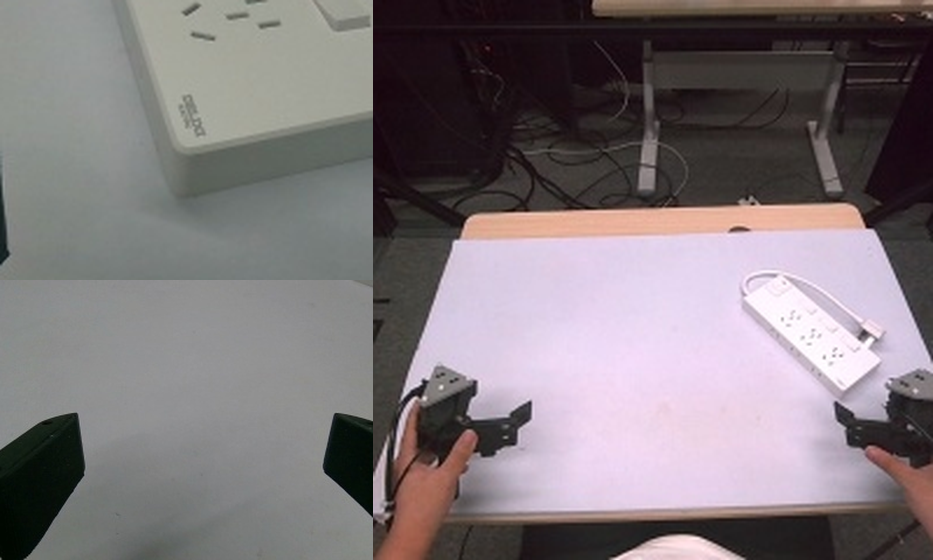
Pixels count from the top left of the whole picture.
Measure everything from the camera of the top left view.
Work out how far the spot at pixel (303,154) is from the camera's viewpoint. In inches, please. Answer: about 5.9in
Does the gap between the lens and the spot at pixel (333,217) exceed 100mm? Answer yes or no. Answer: yes
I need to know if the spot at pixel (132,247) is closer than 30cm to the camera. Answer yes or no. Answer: yes
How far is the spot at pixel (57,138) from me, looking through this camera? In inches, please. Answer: about 6.4in
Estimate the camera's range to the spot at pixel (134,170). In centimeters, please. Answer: about 15.7cm
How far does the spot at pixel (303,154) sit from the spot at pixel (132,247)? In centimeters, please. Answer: about 5.9cm
